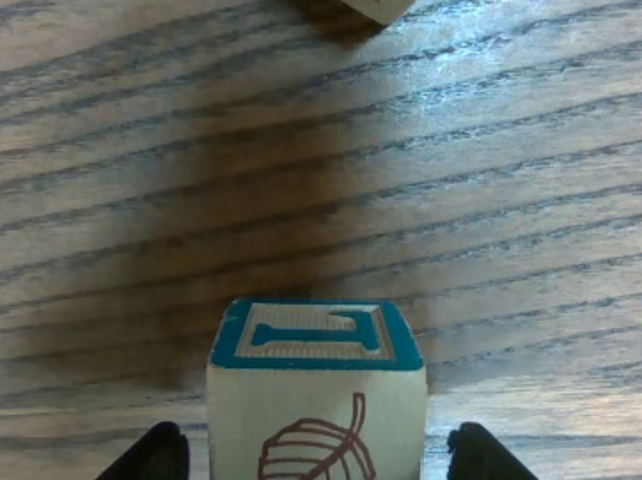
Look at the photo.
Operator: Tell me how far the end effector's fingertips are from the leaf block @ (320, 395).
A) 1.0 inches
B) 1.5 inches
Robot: A
